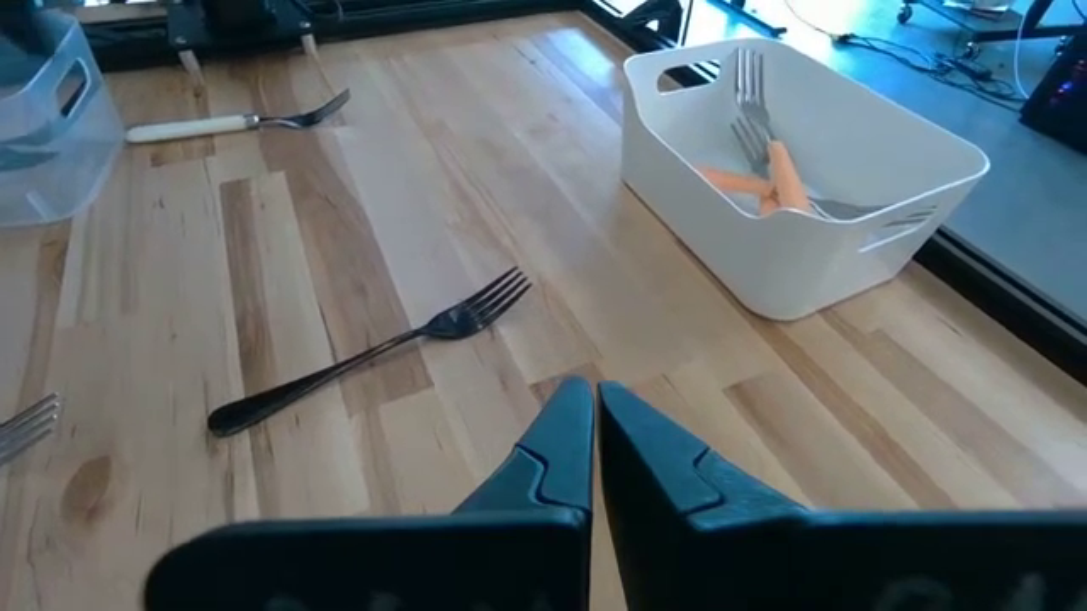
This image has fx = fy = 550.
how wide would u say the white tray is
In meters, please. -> 0.200
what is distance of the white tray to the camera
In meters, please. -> 0.281
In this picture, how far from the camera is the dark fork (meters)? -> 0.292
